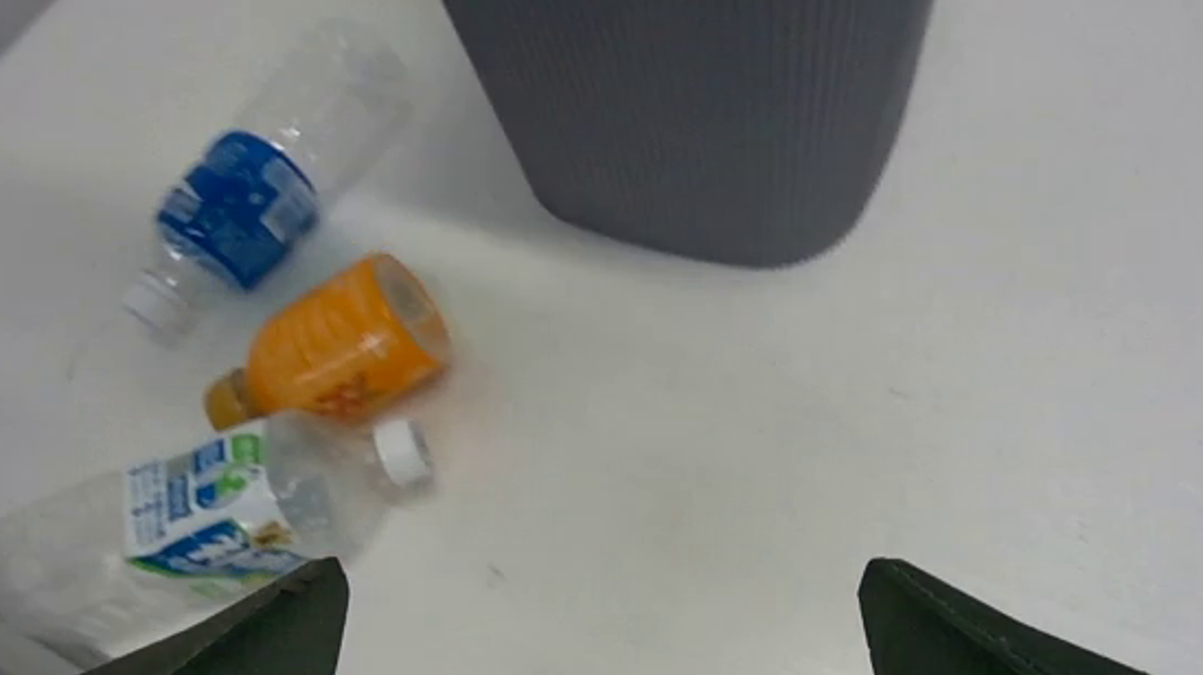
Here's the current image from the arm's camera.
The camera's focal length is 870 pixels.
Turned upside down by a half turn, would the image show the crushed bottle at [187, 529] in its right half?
yes
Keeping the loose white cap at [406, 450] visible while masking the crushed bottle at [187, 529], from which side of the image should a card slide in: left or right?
left
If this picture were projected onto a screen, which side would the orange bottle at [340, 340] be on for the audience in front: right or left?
left
